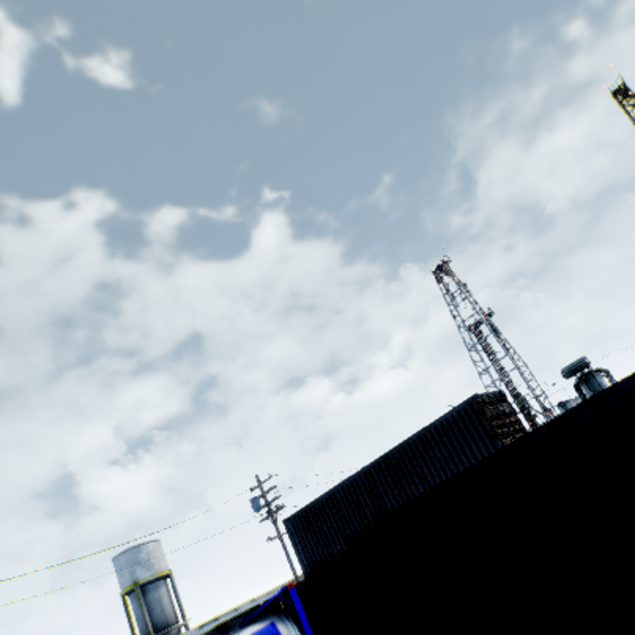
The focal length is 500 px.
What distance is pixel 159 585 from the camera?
44604 mm

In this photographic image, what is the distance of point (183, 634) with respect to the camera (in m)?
26.4

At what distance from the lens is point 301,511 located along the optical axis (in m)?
23.3

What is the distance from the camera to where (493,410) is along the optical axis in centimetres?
1799

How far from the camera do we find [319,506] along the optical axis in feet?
74.3

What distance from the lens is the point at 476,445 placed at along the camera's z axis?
17.5 metres

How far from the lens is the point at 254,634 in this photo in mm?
11822

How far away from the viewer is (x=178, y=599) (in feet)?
147
